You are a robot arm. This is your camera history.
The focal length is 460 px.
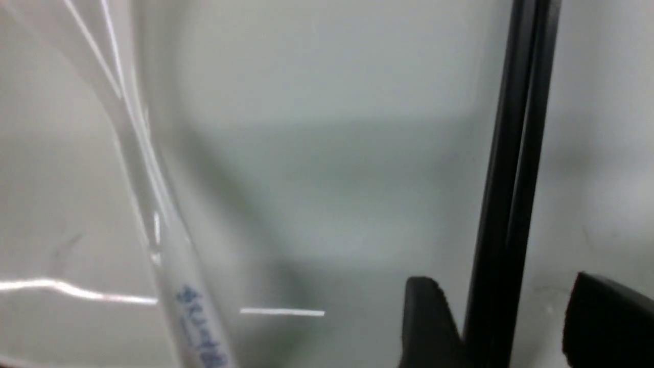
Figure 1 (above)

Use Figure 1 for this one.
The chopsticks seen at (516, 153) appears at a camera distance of 4.9 inches.
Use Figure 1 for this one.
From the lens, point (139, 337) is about 5.9 inches away.
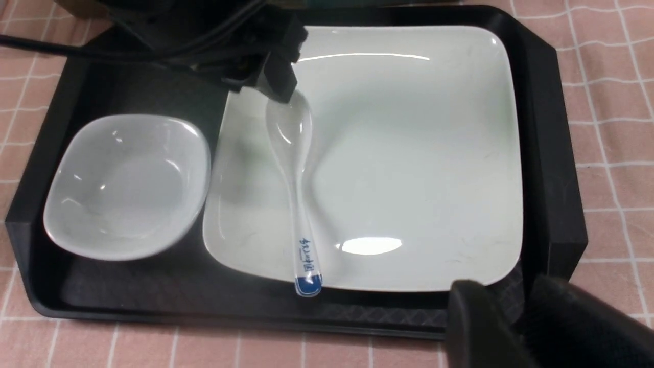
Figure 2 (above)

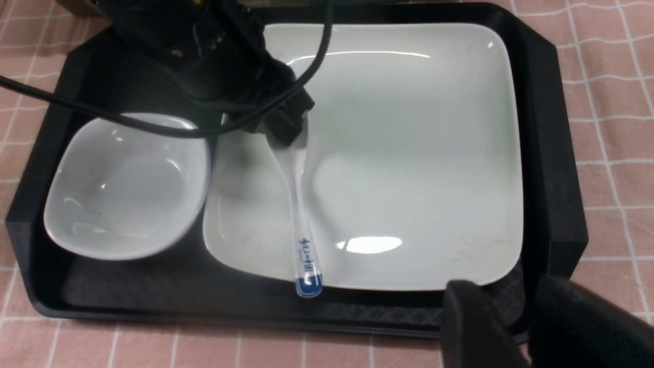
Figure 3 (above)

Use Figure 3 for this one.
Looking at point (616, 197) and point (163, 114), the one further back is point (163, 114).
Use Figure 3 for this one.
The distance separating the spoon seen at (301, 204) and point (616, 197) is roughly 9.7 inches.
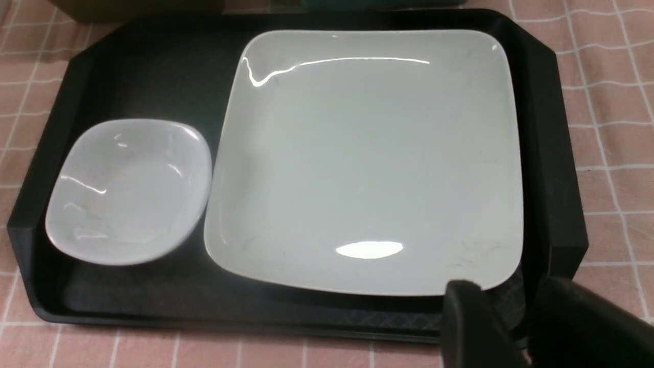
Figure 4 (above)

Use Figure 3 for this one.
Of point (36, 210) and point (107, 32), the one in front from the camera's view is point (36, 210).
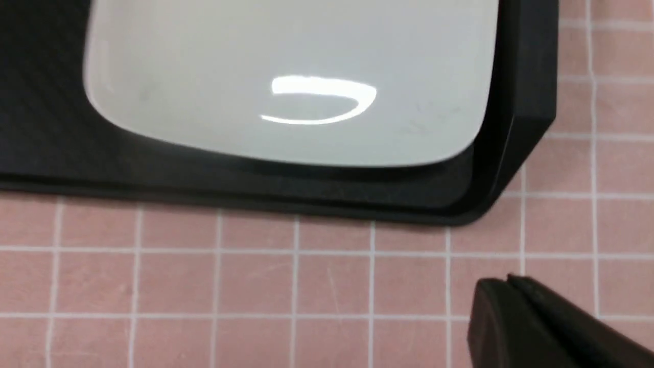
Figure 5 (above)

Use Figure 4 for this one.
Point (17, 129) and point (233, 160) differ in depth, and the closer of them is point (233, 160).
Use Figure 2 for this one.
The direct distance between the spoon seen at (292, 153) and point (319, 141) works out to 1.1 inches.
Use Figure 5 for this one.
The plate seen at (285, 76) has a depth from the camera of 11.3 inches.
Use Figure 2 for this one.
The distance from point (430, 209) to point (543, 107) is 4.8 inches.
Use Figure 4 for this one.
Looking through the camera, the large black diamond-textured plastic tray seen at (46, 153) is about 15.0 inches away.
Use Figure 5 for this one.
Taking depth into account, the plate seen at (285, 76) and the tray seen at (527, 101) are 5.7 inches apart.
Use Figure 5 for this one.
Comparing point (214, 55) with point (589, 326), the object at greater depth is point (214, 55).
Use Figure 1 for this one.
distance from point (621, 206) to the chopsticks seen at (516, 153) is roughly 1.5 inches
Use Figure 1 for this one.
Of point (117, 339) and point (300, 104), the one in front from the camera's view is point (300, 104).
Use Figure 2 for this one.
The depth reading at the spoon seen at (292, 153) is 15.1 inches.
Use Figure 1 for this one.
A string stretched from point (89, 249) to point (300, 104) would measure 3.0 inches.
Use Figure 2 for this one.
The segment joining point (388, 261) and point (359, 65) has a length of 7.3 inches.
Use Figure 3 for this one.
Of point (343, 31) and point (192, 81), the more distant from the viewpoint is point (343, 31).
